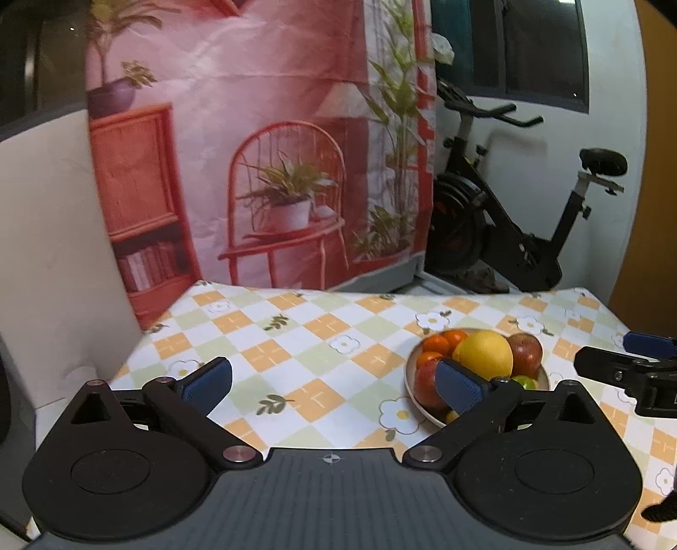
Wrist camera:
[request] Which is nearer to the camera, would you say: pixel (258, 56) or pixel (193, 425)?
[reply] pixel (193, 425)
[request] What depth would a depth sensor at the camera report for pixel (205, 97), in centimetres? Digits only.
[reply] 64.2
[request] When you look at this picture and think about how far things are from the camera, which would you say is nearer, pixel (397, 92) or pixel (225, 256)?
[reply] pixel (225, 256)
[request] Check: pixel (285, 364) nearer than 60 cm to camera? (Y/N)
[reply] Y.
